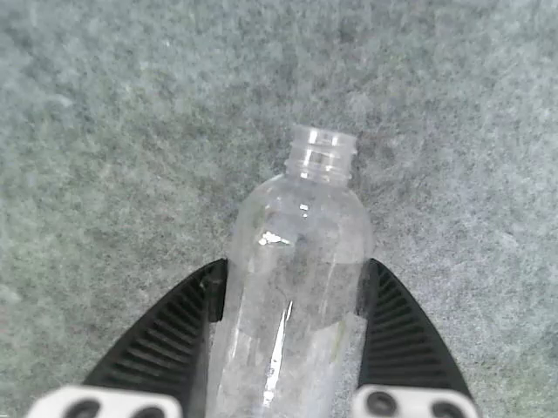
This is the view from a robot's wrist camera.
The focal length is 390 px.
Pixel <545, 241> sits 16 cm from the camera.
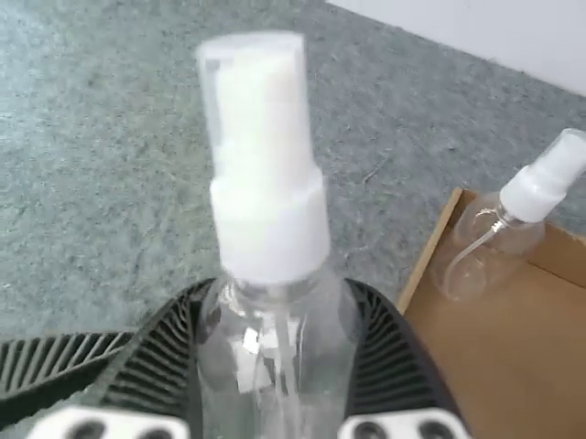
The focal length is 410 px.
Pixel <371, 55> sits 50 cm from the camera.
